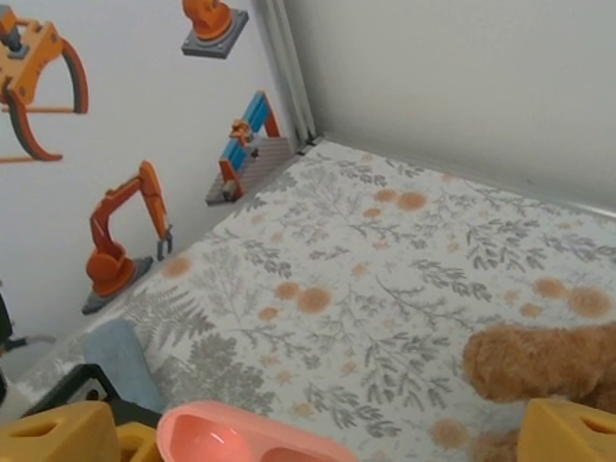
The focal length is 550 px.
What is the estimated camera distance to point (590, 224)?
635 millimetres

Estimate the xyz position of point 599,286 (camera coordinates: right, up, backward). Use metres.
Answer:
(0.304, -0.057, -0.567)

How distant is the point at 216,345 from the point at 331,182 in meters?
0.312

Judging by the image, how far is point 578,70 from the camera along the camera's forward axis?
24.21 inches

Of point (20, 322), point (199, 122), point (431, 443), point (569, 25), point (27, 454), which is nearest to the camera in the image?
point (27, 454)

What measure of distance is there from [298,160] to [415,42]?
0.844 ft

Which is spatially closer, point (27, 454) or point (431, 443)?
point (27, 454)

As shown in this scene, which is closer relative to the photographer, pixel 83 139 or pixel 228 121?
pixel 83 139

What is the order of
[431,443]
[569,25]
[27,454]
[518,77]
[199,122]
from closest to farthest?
[27,454] < [431,443] < [569,25] < [518,77] < [199,122]

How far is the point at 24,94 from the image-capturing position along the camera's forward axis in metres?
0.645

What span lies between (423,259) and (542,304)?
145mm

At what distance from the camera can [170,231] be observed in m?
0.857

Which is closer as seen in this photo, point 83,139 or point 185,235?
point 83,139

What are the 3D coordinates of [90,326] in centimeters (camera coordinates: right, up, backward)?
(-28.0, -12.3, -71.3)

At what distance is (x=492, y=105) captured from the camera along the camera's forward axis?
72.5 cm

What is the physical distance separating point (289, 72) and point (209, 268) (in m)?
0.363

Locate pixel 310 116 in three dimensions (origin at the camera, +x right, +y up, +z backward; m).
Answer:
(0.004, 0.200, -0.968)

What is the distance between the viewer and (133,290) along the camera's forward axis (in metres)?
0.744

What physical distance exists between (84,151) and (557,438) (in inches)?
28.71

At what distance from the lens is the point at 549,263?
605mm

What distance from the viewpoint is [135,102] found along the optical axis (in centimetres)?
74.8

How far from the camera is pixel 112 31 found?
0.695m

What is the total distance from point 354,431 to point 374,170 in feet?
1.373
